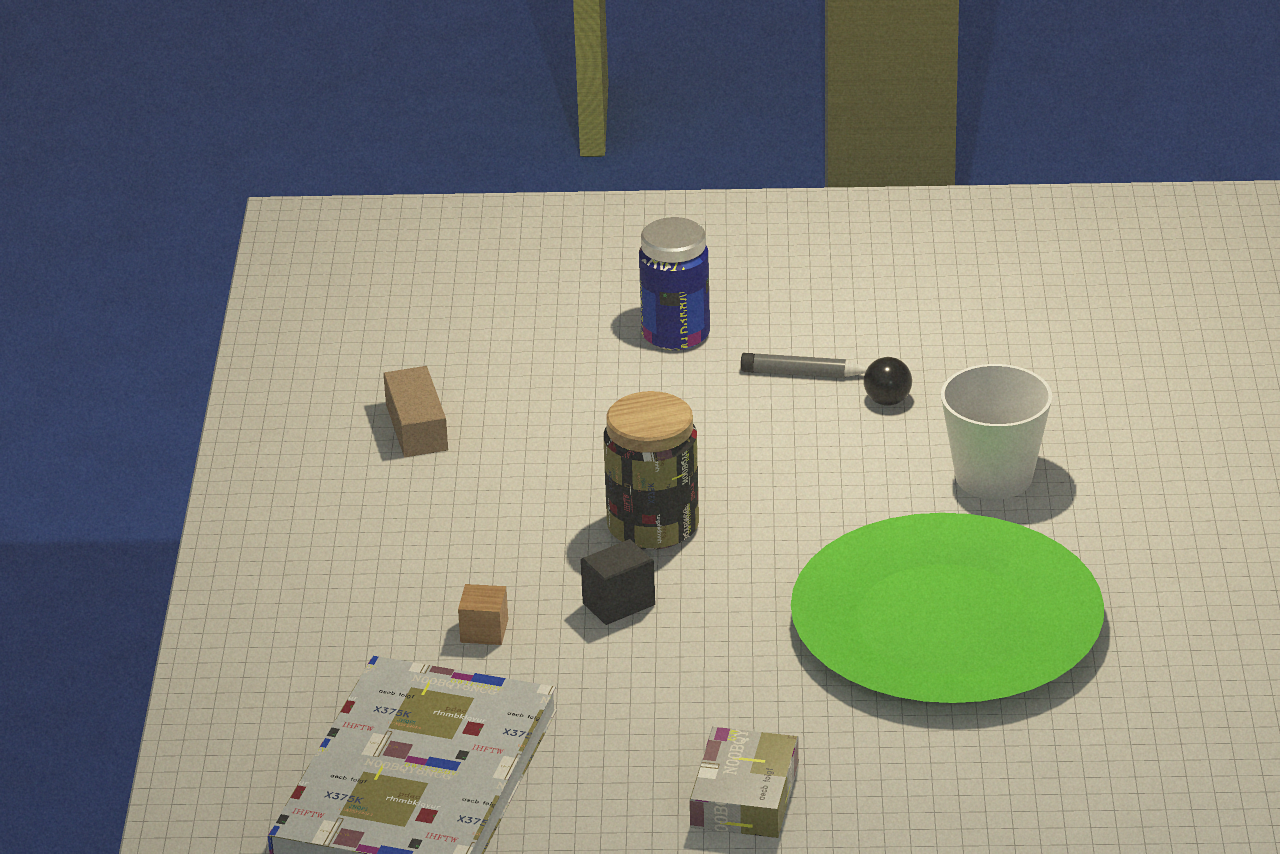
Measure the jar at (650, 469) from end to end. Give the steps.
Actual span ~ 12.9 cm
Endpoints: (648, 391), (654, 549)
Span in the image = sqrt((654 - 648)**2 + (549 - 391)**2) = 158 px
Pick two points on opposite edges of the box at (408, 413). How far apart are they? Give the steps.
Actual span ~ 4.5 cm
Endpoints: (391, 419), (440, 403)
Span in the image = sqrt((440 - 391)**2 + (419 - 403)**2) = 52 px
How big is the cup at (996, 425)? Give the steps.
Actual span ~ 11.4 cm
Endpoints: (996, 364), (996, 498)
Span in the image = 498 - 364 = 134 px
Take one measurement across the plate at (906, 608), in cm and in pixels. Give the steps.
Actual span ~ 24.6 cm
Endpoints: (791, 608), (1103, 608)
Span in the image = 1103 - 791 = 312 px
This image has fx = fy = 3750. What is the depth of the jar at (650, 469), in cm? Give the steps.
Distance from the camera = focal length * actual span / span in the image = 3750 * 12.9 / 158 = 306.2 cm
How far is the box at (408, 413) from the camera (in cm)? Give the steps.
Distance from the camera = focal length * actual span / span in the image = 3750 * 4.5 / 52 = 324.5 cm
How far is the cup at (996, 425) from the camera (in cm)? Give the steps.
Distance from the camera = focal length * actual span / span in the image = 3750 * 11.4 / 134 = 319.0 cm
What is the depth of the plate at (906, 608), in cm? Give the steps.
Distance from the camera = focal length * actual span / span in the image = 3750 * 24.6 / 312 = 295.7 cm
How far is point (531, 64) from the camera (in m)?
5.00
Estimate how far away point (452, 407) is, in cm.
324.1
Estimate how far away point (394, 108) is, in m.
4.92
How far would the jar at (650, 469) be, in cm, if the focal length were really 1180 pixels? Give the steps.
Distance from the camera = focal length * actual span / span in the image = 1180 * 12.9 / 158 = 96.3 cm
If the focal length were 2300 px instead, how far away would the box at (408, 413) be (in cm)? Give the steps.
Distance from the camera = focal length * actual span / span in the image = 2300 * 4.5 / 52 = 199.0 cm
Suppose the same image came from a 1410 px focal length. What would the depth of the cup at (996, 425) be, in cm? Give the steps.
Distance from the camera = focal length * actual span / span in the image = 1410 * 11.4 / 134 = 120.0 cm
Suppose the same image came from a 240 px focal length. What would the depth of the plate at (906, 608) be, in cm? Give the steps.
Distance from the camera = focal length * actual span / span in the image = 240 * 24.6 / 312 = 18.9 cm
